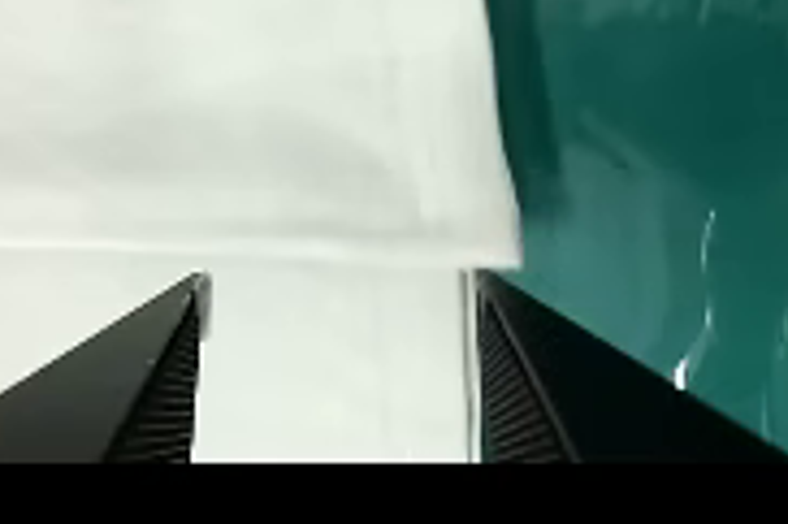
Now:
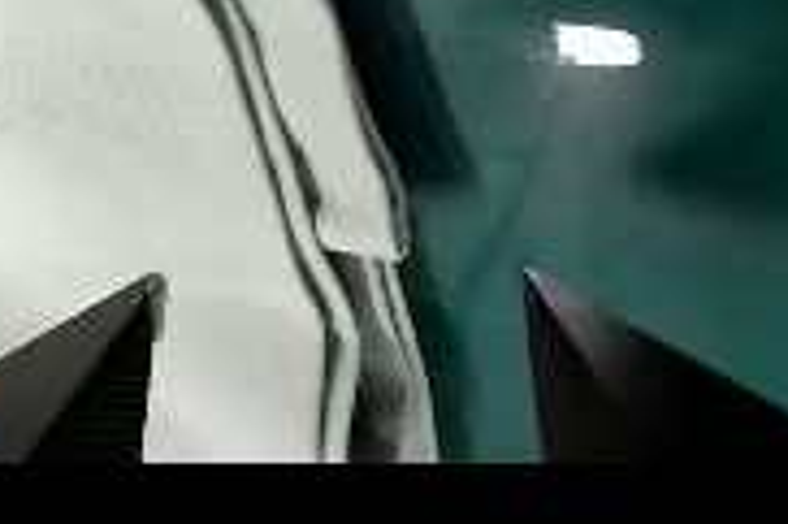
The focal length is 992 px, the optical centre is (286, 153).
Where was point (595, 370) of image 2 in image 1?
on the gripper
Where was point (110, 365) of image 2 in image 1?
on the gripper
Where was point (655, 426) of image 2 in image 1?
on the gripper
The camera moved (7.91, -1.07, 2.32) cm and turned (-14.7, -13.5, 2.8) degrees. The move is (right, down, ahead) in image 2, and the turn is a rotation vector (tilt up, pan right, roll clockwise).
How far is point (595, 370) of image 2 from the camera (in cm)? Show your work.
In image 1: it moves with the camera, so can't triangulate
Depth by eye ≈ 13.9 cm
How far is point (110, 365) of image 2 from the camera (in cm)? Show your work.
In image 1: it moves with the camera, so can't triangulate
Depth by eye ≈ 13.8 cm
